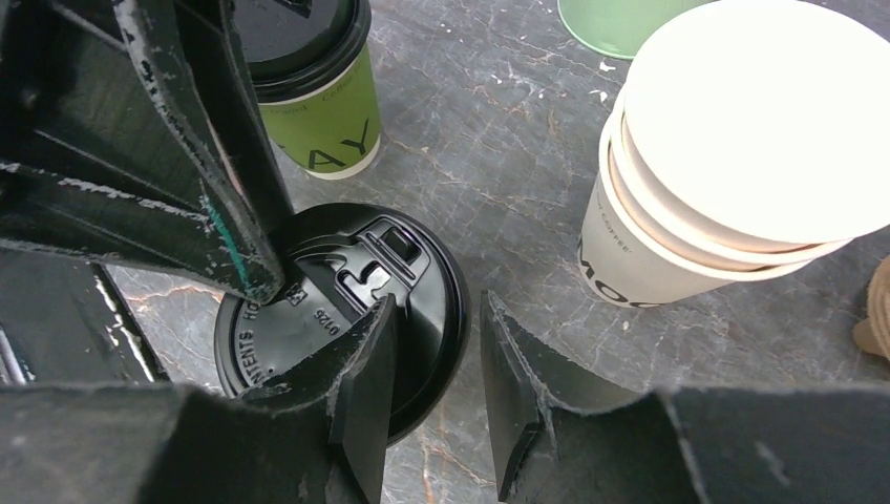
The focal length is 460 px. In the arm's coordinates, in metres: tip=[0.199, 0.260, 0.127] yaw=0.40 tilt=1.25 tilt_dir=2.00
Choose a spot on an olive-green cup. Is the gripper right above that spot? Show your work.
Olive-green cup: at (304, 44)
Spot straight below the gripper: (438, 305)
Gap right in the image ≈ -0.058 m
Gap up in the image ≈ 0.114 m
Image right, in the arm's axes = (cos(yaw), sin(yaw)) = (cos(0.40), sin(0.40)) = (0.921, 0.389)
Image up, in the arm's axes = (-sin(yaw), cos(yaw)) = (-0.389, 0.921)
Move = gap right · image right + gap up · image up = -0.058 · (0.921, 0.389) + 0.114 · (-0.389, 0.921) = (-0.098, 0.082) m
Target = tip + move = (0.199, 0.260) + (-0.098, 0.082) = (0.101, 0.342) m
Distance to move = √((-0.098)² + 0.082²) = 0.128 m
Lined up (within 0.02 m)? 0.128 ≥ 0.02, so no
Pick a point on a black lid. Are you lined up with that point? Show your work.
Black lid: at (362, 254)
Spot straight below the gripper: (438, 305)
Gap right in the image ≈ -0.027 m
Gap up in the image ≈ 0.019 m
Image right, in the arm's axes = (cos(yaw), sin(yaw)) = (cos(0.40), sin(0.40)) = (0.921, 0.389)
Image up, in the arm's axes = (-sin(yaw), cos(yaw)) = (-0.389, 0.921)
Move = gap right · image right + gap up · image up = -0.027 · (0.921, 0.389) + 0.019 · (-0.389, 0.921) = (-0.032, 0.007) m
Target = tip + move = (0.199, 0.260) + (-0.032, 0.007) = (0.167, 0.267) m
Distance to move = √((-0.032)² + 0.007²) = 0.033 m
Lined up (within 0.02 m)? 0.033 ≥ 0.02, so no
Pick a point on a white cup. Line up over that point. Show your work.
White cup: at (638, 275)
Spot straight below the gripper: (438, 305)
Gap right in the image ≈ 0.083 m
Gap up in the image ≈ 0.022 m
Image right, in the arm's axes = (cos(yaw), sin(yaw)) = (cos(0.40), sin(0.40)) = (0.921, 0.389)
Image up, in the arm's axes = (-sin(yaw), cos(yaw)) = (-0.389, 0.921)
Move = gap right · image right + gap up · image up = 0.083 · (0.921, 0.389) + 0.022 · (-0.389, 0.921) = (0.068, 0.053) m
Target = tip + move = (0.199, 0.260) + (0.068, 0.053) = (0.267, 0.313) m
Distance to move = √(0.068² + 0.053²) = 0.086 m
Lined up to begin with (within 0.02 m)? 0.086 ≥ 0.02, so no
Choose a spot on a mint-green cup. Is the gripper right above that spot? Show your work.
Mint-green cup: at (610, 25)
Spot straight below the gripper: (438, 305)
Gap right in the image ≈ 0.108 m
Gap up in the image ≈ 0.214 m
Image right, in the arm's axes = (cos(yaw), sin(yaw)) = (cos(0.40), sin(0.40)) = (0.921, 0.389)
Image up, in the arm's axes = (-sin(yaw), cos(yaw)) = (-0.389, 0.921)
Move = gap right · image right + gap up · image up = 0.108 · (0.921, 0.389) + 0.214 · (-0.389, 0.921) = (0.016, 0.239) m
Target = tip + move = (0.199, 0.260) + (0.016, 0.239) = (0.215, 0.499) m
Distance to move = √(0.016² + 0.239²) = 0.240 m
Lined up (within 0.02 m)? 0.240 ≥ 0.02, so no
